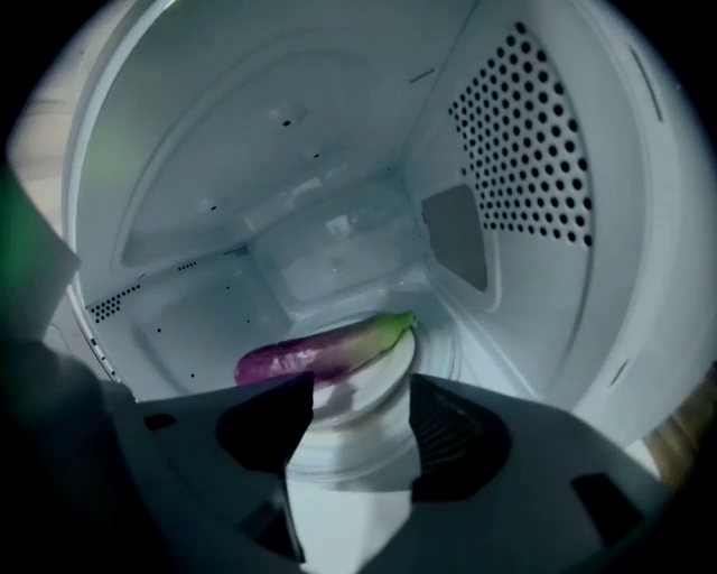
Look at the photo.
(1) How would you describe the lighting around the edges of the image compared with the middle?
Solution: The edges and corners fall into dark shadow, while the middle is dimly lit with a cool tint.
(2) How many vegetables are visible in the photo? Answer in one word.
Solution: One
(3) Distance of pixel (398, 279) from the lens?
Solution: Its depth is about 26.3 centimetres.
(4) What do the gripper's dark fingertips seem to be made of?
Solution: They seem to be made of black rubber or plastic.
